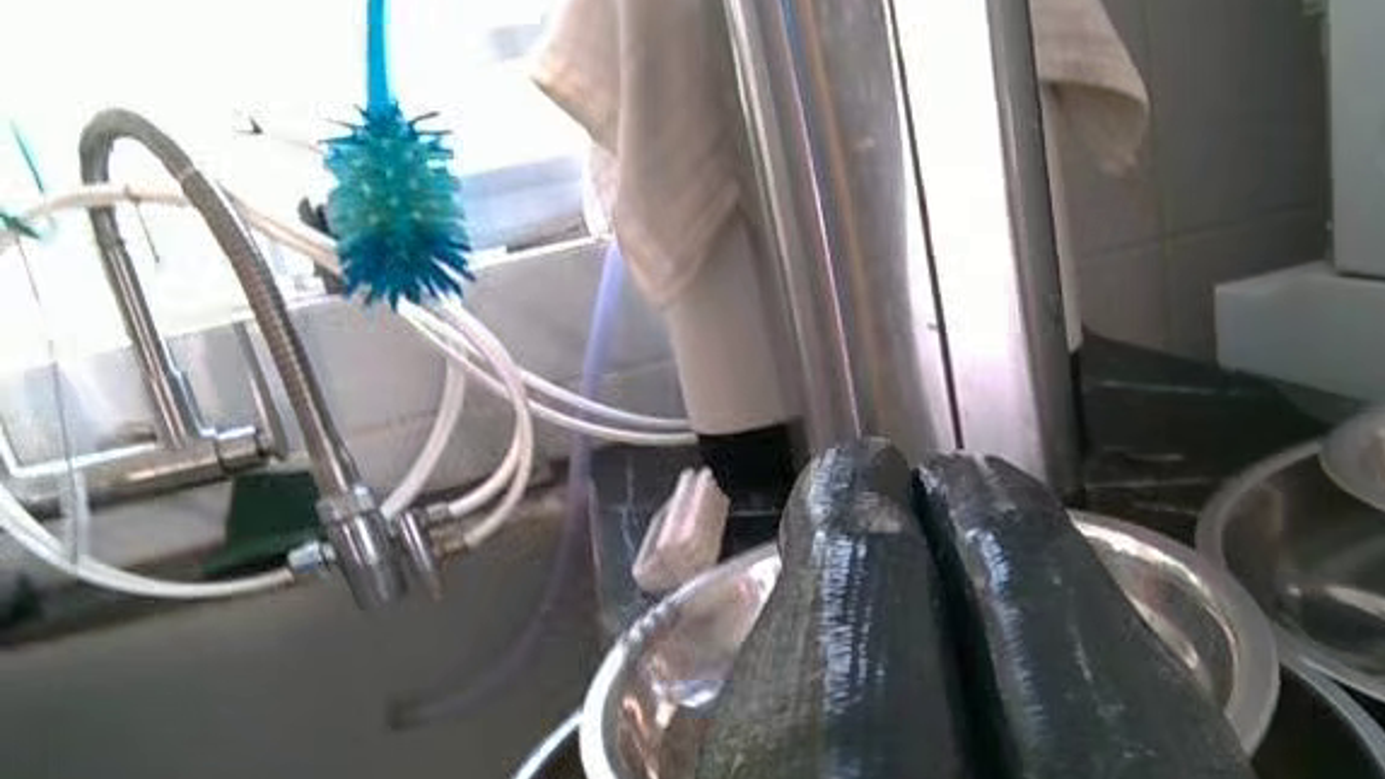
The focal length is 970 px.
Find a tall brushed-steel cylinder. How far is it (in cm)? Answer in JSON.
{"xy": [877, 13], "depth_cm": 32.4}
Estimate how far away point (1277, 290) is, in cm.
54.7
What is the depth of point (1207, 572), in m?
0.204
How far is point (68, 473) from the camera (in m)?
0.492
